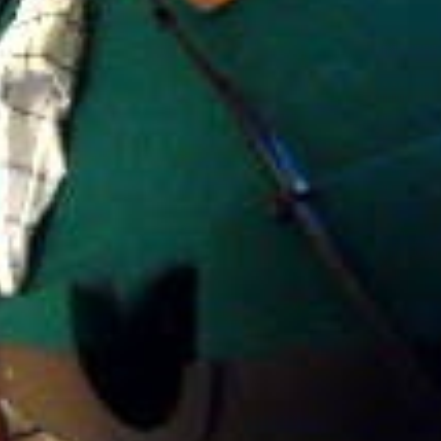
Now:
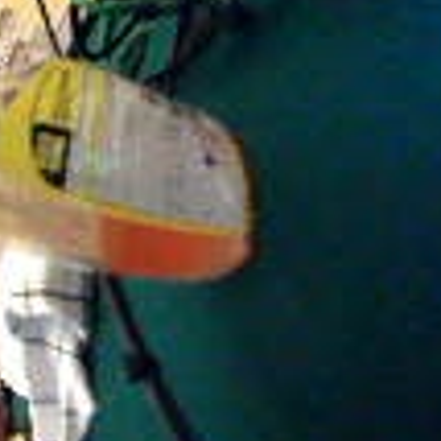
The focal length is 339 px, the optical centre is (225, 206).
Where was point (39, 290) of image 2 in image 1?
[38, 53]
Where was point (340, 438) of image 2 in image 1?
[291, 84]
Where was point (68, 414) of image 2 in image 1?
[38, 177]
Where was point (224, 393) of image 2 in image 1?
[204, 85]
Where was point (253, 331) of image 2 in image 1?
[234, 36]
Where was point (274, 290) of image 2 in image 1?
[253, 9]
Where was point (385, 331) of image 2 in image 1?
[324, 16]
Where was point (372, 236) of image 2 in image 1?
out of view
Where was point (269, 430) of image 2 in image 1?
[238, 96]
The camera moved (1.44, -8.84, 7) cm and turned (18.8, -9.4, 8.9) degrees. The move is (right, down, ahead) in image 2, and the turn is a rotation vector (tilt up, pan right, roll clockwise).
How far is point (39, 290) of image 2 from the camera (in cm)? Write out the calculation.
Match in image 1: (38, 53)
Lens distortion: too large to triangulate
Estimated depth ≈ 24.2 cm
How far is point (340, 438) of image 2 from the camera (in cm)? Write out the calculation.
Match in image 1: (291, 84)
Lens distortion: too large to triangulate
Estimated depth ≈ 8.8 cm
